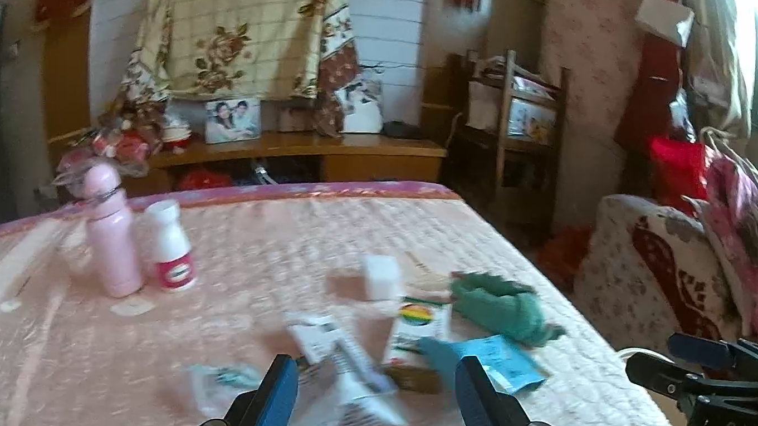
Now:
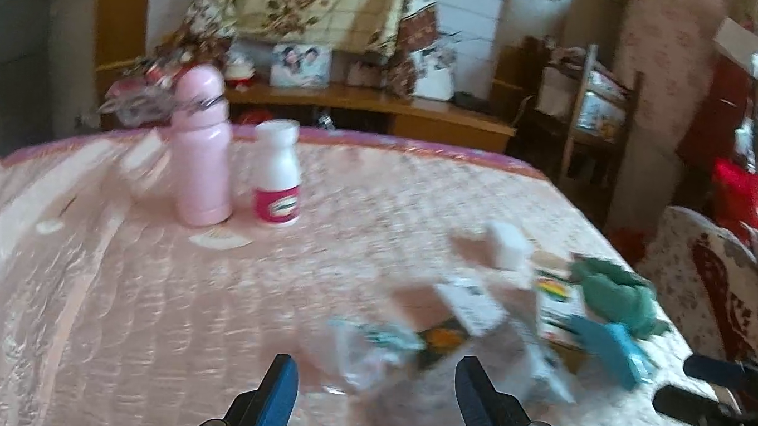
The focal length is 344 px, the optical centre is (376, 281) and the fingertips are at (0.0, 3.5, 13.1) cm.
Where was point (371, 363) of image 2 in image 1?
[222, 398]
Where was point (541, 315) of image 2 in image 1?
[391, 342]
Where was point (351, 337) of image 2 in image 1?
[205, 379]
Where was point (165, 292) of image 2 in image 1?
[90, 354]
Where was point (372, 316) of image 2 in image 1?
[240, 359]
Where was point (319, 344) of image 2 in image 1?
[185, 387]
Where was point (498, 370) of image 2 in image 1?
[316, 399]
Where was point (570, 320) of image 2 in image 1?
[420, 342]
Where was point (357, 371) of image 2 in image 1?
[211, 406]
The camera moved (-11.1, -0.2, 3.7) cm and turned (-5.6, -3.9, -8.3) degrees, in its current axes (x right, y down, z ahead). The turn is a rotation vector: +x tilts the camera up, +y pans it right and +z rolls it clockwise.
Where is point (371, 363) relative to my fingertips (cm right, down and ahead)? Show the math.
In image 1: (222, 398)
Lens distortion: too large to triangulate
Estimated depth: about 21.8 cm
Right of the camera = (x - centre x) * depth / focal length = (371 - 376) * 21.8 / 344 = -0.3 cm
Down from the camera = (y - centre y) * depth / focal length = (363 - 281) * 21.8 / 344 = 5.2 cm
From the fingertips = (right, down, depth) - fingertips = (-0.3, 5.2, 21.8) - (0.0, 3.5, 13.1) = (-0.3, 1.7, 8.7) cm
Between the fingers? no
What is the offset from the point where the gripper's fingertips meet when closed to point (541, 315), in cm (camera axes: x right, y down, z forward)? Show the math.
In image 1: (391, 342)
Lens distortion: too large to triangulate
Estimated depth: about 26.6 cm
Right of the camera: about 13.9 cm
Down from the camera: about 2.9 cm
From the fingertips = (right, down, depth) - fingertips = (13.9, 2.9, 26.6) - (0.0, 3.5, 13.1) = (13.9, -0.6, 13.5) cm
Between the fingers? no
